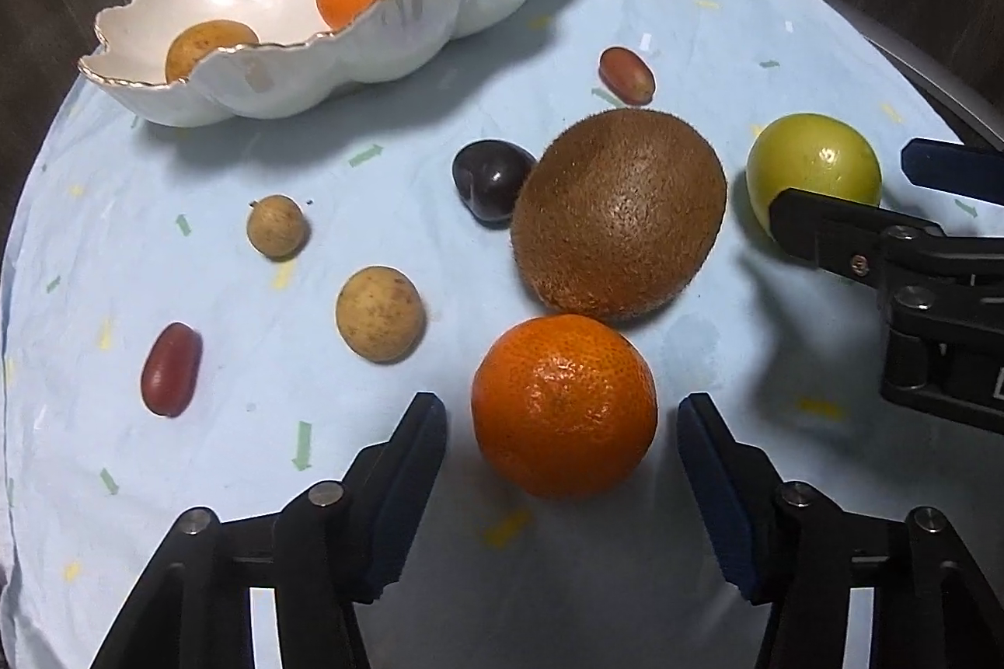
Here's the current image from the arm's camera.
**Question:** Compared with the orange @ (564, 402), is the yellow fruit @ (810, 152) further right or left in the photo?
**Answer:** Right

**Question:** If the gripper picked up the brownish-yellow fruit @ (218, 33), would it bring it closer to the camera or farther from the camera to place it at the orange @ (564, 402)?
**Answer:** Closer

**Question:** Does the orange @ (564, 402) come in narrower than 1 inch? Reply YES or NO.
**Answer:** NO

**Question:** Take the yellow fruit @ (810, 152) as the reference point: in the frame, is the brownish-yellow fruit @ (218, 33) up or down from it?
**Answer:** Up

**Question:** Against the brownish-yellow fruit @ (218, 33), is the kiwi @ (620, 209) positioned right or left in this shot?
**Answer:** Right

